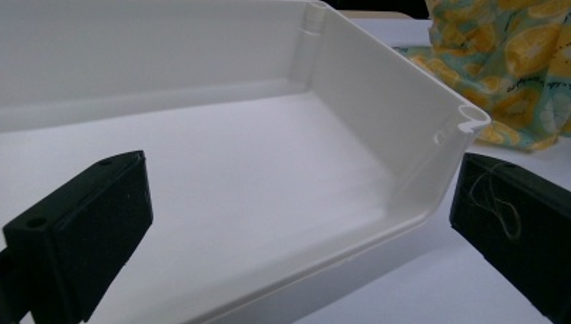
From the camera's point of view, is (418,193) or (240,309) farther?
(418,193)

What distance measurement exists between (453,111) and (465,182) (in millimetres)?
128

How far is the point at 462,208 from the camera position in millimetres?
88

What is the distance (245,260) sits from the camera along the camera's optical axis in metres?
0.177

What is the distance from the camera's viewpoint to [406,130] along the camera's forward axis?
0.751 feet

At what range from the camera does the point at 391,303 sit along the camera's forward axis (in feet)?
0.578

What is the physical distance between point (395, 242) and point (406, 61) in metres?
0.127

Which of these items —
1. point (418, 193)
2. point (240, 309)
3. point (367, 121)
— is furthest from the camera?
point (367, 121)

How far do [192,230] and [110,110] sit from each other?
0.133m

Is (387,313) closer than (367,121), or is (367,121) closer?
(387,313)

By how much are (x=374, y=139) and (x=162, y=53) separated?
18.8 centimetres

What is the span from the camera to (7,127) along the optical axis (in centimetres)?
21.0

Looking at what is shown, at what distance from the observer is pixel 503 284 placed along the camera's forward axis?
20.0cm

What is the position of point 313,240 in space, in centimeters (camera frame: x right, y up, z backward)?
(1.7, -5.0, -19.5)

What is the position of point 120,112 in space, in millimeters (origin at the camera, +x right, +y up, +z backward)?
(-133, 39, -245)

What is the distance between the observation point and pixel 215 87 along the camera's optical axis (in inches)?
11.30

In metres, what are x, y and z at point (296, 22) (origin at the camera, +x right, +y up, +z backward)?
(0.010, 0.131, -0.288)

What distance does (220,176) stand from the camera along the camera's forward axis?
21.8 cm

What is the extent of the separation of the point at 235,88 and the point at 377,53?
5.18 inches

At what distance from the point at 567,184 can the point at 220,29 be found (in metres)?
0.347

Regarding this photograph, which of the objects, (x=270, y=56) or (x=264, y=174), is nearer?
(x=264, y=174)

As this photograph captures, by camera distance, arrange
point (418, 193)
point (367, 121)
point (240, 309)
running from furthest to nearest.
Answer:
point (367, 121), point (418, 193), point (240, 309)

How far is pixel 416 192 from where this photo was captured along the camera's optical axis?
0.201 meters
